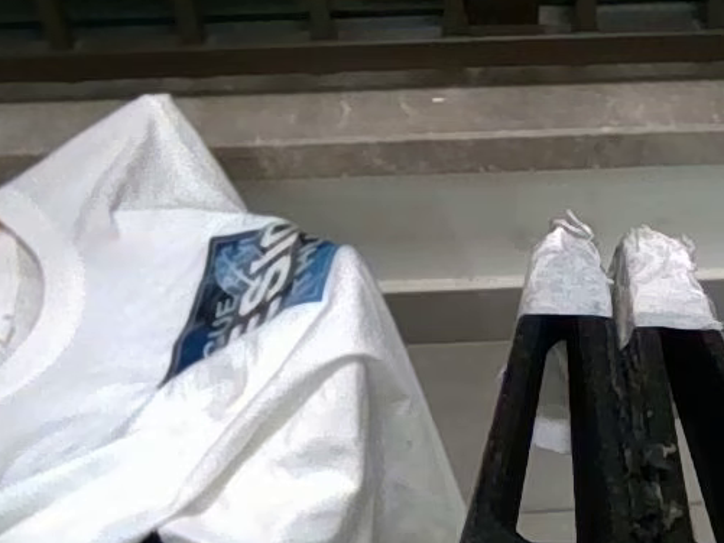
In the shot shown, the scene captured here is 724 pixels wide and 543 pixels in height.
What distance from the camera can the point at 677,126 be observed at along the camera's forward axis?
0.841m

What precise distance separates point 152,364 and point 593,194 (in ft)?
1.617

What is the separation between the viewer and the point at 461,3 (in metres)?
0.888

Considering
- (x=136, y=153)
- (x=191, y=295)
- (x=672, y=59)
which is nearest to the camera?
(x=191, y=295)

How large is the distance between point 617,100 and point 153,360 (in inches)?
20.13

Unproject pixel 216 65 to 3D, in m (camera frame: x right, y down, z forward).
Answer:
(-0.133, -0.198, 0.938)

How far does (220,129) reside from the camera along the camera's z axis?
920 mm

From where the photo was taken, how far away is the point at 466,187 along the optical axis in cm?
92.7

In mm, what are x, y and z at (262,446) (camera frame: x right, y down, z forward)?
(-49, 91, 501)

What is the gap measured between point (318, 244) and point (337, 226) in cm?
41.1

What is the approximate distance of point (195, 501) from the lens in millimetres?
500

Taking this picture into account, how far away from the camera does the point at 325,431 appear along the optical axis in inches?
19.13

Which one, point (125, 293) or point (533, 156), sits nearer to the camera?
point (125, 293)

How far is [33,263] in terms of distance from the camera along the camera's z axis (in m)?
0.685

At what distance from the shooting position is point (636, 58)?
2.886ft

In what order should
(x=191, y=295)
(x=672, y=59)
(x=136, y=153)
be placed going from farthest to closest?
(x=672, y=59) > (x=136, y=153) > (x=191, y=295)

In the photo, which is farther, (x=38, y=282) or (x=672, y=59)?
(x=672, y=59)

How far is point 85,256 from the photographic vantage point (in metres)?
0.678

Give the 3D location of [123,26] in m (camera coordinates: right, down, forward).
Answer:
(-0.226, -0.240, 0.976)

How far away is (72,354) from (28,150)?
0.369 meters

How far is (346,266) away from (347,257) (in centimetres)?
1.0

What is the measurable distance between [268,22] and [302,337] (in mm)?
540
